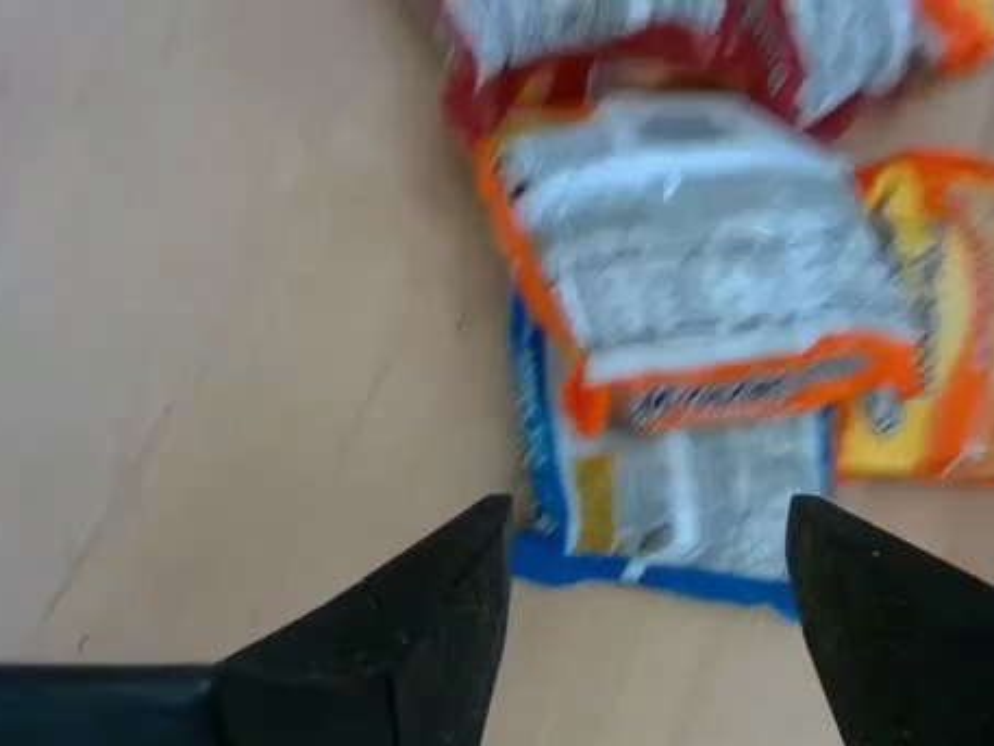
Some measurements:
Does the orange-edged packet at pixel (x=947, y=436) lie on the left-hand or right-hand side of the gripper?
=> right
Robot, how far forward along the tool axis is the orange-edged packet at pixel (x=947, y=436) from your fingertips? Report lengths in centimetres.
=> 15.9 cm
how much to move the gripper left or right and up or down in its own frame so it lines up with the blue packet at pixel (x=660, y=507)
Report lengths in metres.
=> 0.013 m right and 0.047 m down
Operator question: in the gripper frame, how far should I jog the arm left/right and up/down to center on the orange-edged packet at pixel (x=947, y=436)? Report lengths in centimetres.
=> 13.3 cm right and 5.3 cm down
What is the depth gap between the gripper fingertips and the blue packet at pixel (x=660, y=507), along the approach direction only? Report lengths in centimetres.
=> 9.0 cm
